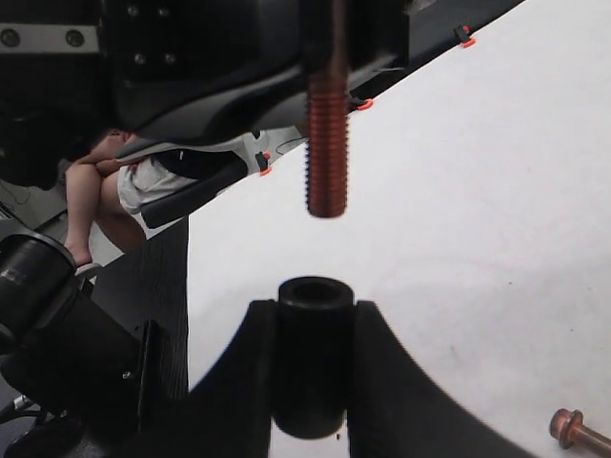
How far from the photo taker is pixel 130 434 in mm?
410

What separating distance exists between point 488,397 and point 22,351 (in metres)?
0.37

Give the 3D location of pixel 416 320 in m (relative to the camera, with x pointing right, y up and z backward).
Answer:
(0.079, -0.065, -0.343)

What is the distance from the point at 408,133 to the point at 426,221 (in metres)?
0.16

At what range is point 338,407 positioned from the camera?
0.381 feet

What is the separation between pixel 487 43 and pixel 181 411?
0.64 meters

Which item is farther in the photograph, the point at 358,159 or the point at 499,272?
the point at 358,159

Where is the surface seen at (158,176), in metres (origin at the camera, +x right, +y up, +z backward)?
(-0.539, 0.192, -1.762)

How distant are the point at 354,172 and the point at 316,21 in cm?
45.1

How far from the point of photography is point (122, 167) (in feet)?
6.18

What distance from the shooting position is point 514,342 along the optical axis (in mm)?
293

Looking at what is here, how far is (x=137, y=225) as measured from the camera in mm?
2020

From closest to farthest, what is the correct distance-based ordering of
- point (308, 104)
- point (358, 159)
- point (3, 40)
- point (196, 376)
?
1. point (308, 104)
2. point (3, 40)
3. point (196, 376)
4. point (358, 159)

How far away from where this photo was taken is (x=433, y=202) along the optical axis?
16.89 inches

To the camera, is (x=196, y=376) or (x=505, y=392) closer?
(x=505, y=392)

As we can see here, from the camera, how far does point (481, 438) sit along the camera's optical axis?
2.77 inches

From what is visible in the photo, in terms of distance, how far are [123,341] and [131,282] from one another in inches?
6.62

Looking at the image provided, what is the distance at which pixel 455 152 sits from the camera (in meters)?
0.47

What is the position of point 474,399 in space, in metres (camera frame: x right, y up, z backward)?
(0.097, -0.098, -0.281)

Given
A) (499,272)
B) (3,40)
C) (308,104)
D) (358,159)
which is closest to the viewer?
(308,104)

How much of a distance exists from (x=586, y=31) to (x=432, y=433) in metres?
0.57

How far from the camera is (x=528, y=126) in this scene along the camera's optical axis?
17.27 inches

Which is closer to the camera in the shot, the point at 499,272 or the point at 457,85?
the point at 499,272
